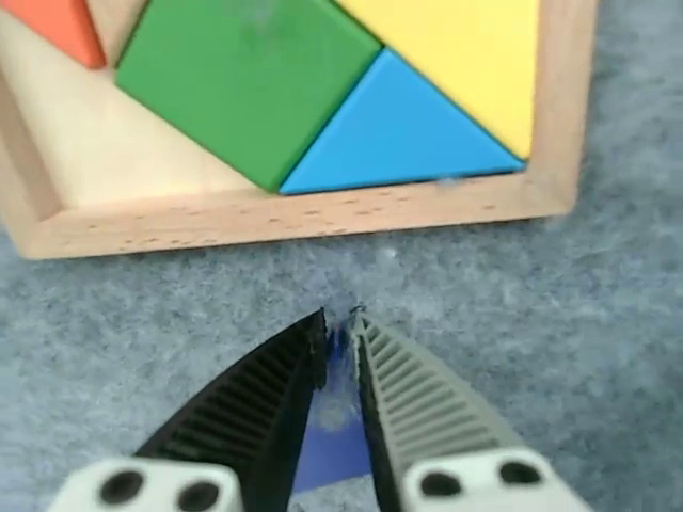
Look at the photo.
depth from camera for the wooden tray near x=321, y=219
around 3.9 inches
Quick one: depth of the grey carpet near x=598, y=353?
around 4.8 inches
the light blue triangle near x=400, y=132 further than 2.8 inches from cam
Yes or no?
yes
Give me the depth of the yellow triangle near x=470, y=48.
around 3.3 inches
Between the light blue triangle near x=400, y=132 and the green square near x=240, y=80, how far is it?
around 1.2 inches
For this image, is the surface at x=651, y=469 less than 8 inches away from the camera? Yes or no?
yes
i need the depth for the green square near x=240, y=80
around 3.4 inches
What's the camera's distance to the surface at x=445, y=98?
around 3.4 inches
